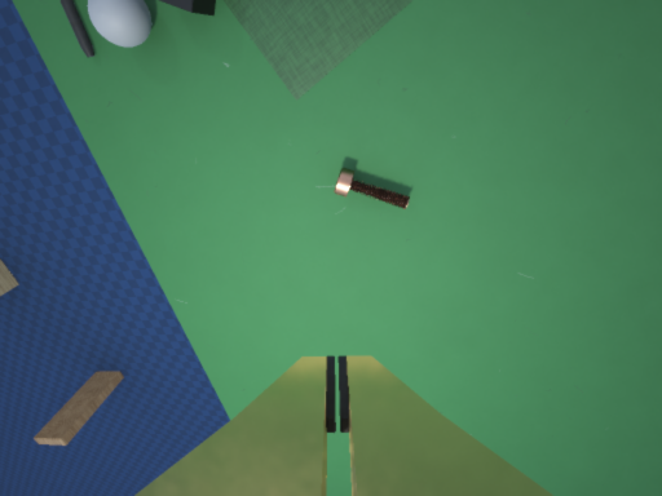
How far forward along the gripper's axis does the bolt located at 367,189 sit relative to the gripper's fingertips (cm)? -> Around 21.1cm to go.
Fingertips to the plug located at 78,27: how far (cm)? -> The plug located at 78,27 is 33.9cm away.
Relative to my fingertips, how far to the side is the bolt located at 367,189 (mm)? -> 28mm right to line up with the bolt located at 367,189.
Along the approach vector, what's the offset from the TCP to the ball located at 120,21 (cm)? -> 21.1cm.
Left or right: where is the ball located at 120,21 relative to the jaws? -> Left, I think.
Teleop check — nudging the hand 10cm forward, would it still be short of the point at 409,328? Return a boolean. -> true
